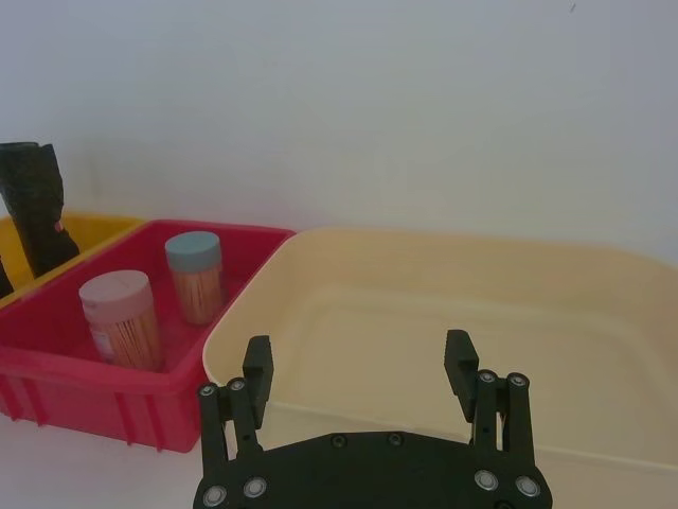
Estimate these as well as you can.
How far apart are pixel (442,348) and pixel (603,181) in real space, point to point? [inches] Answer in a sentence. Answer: A string stretched from pixel (442,348) to pixel (603,181) would measure 8.5 inches.
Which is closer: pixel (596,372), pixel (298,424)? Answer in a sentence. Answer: Of pixel (596,372) and pixel (298,424), the one in front from the camera's view is pixel (298,424).
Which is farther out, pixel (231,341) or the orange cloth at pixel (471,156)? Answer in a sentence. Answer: The camera can't see the orange cloth from here.
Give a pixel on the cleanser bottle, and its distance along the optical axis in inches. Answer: I can't spot any cleanser bottle.
